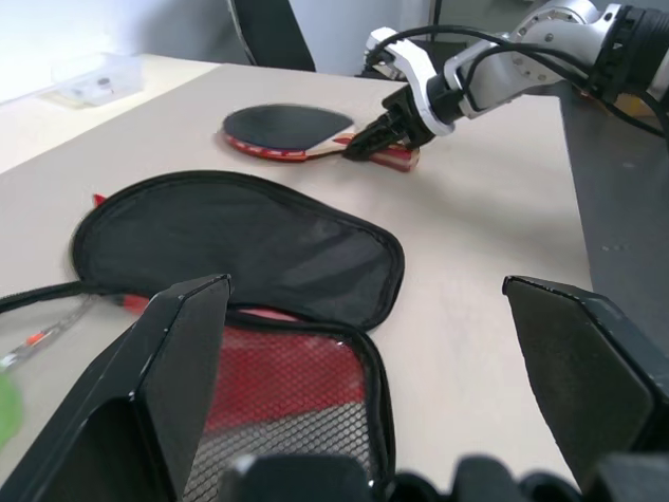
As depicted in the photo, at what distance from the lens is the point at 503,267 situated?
32.6 centimetres

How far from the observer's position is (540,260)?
0.334 meters

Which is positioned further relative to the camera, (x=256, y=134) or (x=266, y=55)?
(x=266, y=55)

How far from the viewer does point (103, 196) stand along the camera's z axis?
38.6 centimetres

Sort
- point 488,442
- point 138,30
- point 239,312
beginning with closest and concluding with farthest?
point 488,442 → point 239,312 → point 138,30

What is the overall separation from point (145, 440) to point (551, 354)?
0.074 metres

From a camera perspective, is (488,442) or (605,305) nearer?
(605,305)

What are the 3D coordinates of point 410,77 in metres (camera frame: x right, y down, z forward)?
(0.069, -0.158, 0.380)

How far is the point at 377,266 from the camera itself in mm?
318

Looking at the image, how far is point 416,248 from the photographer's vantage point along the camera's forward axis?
0.342 m

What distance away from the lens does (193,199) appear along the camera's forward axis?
38.2 cm

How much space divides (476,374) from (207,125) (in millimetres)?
440

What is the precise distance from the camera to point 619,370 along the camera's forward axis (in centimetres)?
6.3

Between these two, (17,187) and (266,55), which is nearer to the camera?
(17,187)

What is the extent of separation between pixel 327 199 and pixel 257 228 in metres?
0.080

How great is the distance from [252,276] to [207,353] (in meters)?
0.222

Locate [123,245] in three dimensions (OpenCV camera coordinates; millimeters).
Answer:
(-164, -4, 324)

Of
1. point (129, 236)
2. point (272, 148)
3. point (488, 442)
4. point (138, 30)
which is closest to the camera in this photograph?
point (488, 442)

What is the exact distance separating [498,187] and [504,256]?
0.110 meters

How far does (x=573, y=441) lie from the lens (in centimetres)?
7.4

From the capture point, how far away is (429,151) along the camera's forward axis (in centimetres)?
48.0

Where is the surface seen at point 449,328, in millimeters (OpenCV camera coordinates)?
(76, 51, 277)

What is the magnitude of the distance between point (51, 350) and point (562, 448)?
0.934 feet
